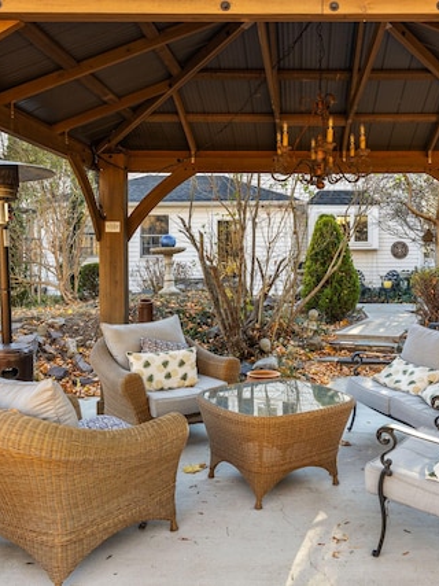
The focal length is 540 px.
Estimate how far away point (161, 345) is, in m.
4.71
